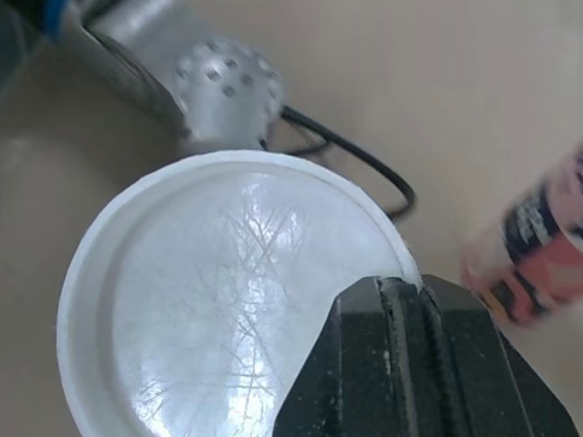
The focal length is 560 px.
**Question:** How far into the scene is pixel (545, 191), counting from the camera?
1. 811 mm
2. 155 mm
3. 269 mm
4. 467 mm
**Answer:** 3.

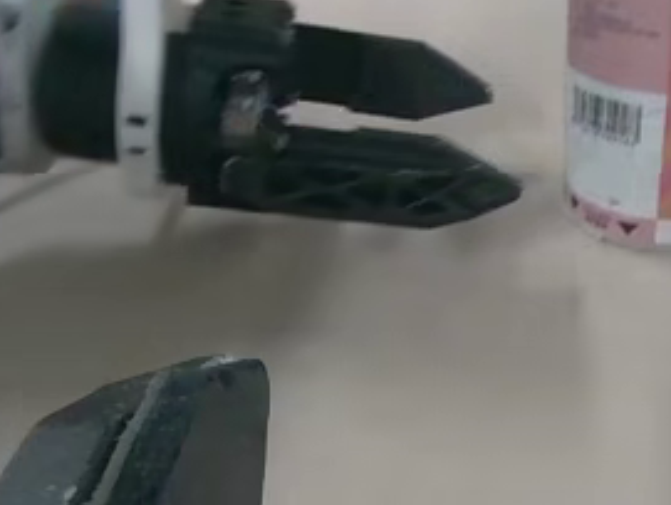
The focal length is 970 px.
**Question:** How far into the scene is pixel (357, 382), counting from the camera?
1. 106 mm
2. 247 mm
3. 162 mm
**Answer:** 2.

